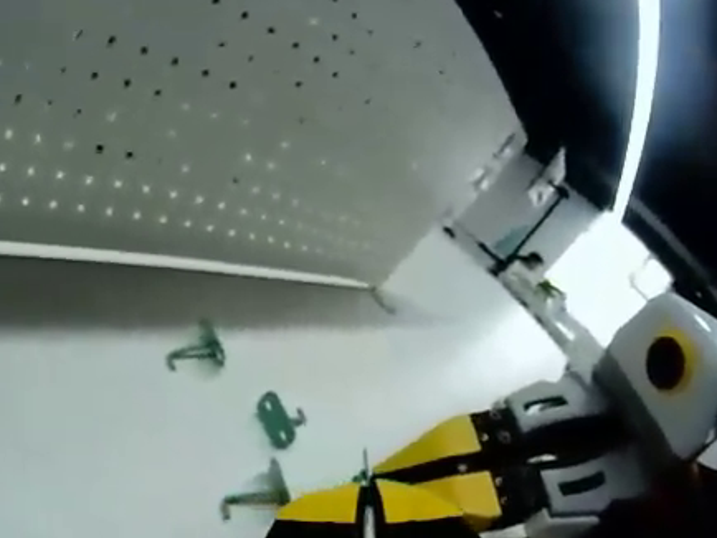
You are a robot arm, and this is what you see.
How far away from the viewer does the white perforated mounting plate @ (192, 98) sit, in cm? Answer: I'd estimate 21.9 cm.
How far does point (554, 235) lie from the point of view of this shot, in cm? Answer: Close to 445.7 cm.
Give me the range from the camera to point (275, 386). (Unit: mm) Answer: 275 mm or so.
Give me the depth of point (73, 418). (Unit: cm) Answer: It's 14.1 cm away.
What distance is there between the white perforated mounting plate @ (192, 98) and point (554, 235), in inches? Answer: About 202.8 in.
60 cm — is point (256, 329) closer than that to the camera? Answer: Yep
